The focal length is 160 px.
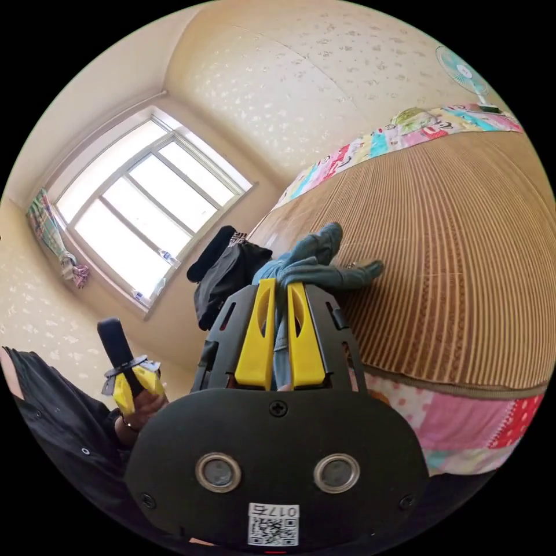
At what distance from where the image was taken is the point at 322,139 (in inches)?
51.58

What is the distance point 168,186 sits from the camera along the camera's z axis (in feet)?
5.40

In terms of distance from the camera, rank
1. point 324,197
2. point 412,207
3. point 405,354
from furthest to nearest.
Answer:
point 324,197, point 412,207, point 405,354

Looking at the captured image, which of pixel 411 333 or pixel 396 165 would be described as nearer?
pixel 411 333

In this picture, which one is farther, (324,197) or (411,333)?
(324,197)

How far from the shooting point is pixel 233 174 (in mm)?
1967

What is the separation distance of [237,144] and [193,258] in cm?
178.4

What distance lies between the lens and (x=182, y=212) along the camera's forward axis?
1.76 m

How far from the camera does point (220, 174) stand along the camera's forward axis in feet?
6.43

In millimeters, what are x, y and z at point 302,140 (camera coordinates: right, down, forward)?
(269, -1645, 1427)

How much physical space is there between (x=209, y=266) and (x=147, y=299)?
1.32 meters

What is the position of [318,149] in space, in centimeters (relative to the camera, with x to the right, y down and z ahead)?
(45.0, -151.9, 144.3)

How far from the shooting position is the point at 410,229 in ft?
0.91

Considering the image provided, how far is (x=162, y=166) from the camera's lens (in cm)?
155.9

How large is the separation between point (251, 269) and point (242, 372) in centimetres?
53.3

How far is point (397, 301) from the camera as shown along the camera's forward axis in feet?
0.74

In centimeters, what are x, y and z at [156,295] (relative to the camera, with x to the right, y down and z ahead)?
(-135.6, 13.5, 148.7)

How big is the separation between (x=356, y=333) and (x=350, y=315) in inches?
1.51

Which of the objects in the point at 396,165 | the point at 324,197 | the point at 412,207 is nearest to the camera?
the point at 412,207

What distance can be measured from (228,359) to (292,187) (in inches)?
70.75

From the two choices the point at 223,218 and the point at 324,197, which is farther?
the point at 223,218

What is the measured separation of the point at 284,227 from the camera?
0.89 m

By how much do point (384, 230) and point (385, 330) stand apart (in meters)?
0.26
